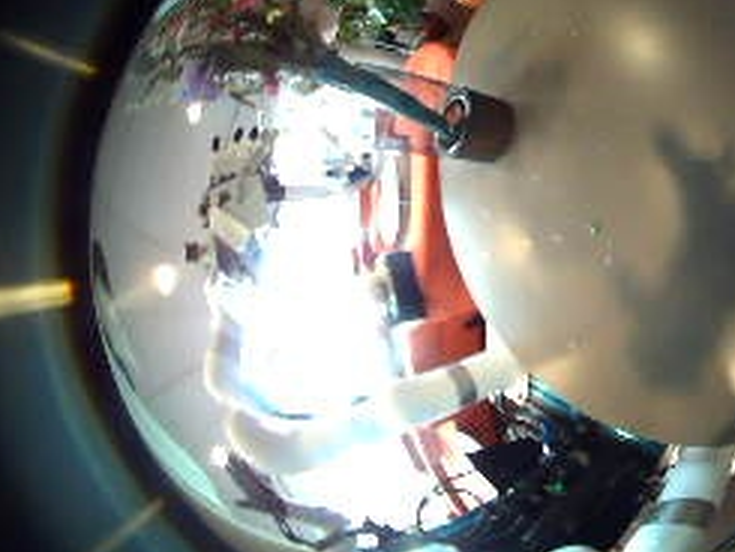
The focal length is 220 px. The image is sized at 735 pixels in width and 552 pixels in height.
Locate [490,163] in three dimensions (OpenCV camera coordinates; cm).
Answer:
(19.1, -19.2, 30.9)

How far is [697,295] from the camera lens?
4.6 cm

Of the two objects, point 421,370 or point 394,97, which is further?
point 421,370

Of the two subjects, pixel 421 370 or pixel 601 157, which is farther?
pixel 421 370

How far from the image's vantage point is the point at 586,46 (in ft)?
0.28

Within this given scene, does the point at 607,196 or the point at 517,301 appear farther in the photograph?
the point at 517,301

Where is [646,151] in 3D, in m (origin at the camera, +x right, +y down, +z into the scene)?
(0.232, -0.110, 0.068)

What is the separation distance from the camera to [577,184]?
0.16 m

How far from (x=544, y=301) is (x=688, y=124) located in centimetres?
28.4

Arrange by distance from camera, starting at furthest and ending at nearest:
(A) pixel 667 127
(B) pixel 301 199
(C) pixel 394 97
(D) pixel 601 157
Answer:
(B) pixel 301 199, (C) pixel 394 97, (D) pixel 601 157, (A) pixel 667 127

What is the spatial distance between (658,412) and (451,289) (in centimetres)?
104.6

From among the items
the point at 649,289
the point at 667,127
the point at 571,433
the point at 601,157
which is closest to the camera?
the point at 667,127

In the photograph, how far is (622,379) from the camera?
0.14m

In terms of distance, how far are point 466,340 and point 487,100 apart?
1616 mm

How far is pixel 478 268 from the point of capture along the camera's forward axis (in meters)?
0.41

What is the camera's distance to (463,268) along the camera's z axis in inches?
18.37

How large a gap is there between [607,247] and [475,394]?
14.82 inches

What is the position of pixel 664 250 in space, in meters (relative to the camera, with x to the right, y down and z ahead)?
(0.245, -0.008, 0.074)

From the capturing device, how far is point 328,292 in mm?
5557

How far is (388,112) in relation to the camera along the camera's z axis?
0.24 m

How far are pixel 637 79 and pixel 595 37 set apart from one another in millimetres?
91

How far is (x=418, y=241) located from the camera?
1.05m

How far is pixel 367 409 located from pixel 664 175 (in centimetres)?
55.6
